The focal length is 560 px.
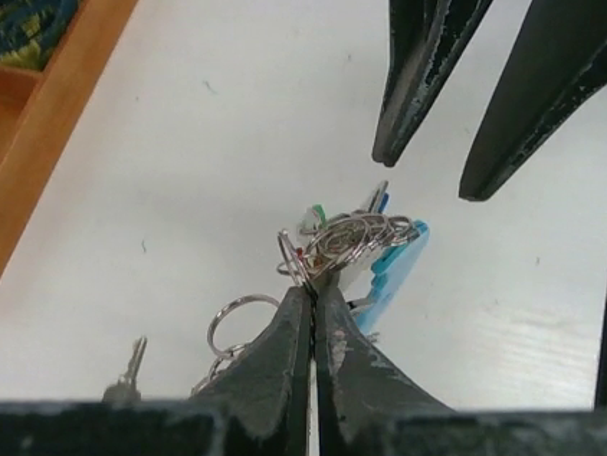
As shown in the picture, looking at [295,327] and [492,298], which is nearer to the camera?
[295,327]

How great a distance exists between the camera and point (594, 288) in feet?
1.141

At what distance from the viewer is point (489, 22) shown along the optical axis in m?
0.432

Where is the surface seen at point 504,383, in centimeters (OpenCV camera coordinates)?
(12.1, 9.4, 33.4)

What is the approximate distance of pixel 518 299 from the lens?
1.152ft

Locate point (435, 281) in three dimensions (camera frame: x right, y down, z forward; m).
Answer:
(0.085, 0.034, 0.362)

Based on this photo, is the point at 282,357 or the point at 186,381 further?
the point at 186,381

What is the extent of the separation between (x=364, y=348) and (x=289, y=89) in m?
0.357

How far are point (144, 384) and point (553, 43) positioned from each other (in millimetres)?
313

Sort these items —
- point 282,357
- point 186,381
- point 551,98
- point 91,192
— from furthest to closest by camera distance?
1. point 91,192
2. point 186,381
3. point 551,98
4. point 282,357

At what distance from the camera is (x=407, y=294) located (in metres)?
0.361

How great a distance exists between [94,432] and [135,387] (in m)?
0.353

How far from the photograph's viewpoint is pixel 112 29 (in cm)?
45.9

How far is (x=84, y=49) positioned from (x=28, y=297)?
0.189m

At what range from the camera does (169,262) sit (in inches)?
15.37

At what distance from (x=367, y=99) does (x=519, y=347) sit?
20.5 cm

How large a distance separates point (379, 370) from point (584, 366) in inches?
11.65

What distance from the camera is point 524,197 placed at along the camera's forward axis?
0.376 meters

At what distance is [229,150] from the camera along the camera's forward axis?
417 mm

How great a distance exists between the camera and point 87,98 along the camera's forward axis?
449 mm

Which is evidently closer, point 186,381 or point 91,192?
point 186,381

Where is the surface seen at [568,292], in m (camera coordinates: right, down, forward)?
(0.168, 0.041, 0.349)

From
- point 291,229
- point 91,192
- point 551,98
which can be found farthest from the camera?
point 91,192
